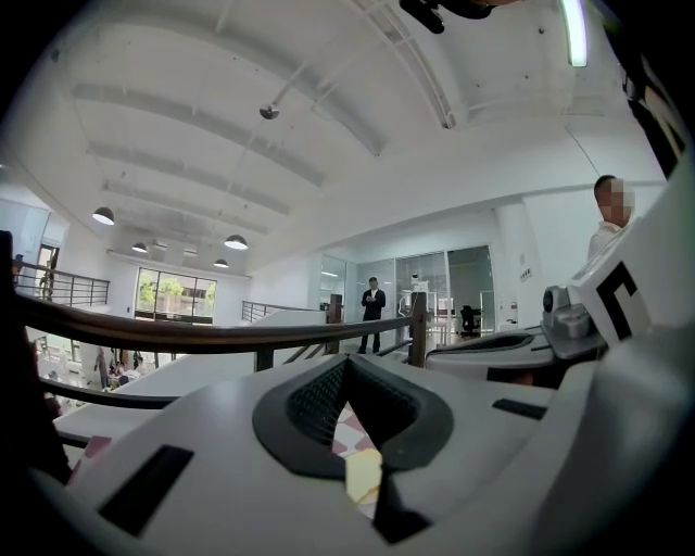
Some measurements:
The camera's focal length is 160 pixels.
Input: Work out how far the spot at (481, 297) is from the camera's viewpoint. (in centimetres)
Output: 282.1
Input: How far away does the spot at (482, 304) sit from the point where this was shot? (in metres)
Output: 2.793
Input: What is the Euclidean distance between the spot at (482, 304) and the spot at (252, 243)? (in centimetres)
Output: 701.6
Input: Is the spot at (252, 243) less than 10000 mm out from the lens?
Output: yes
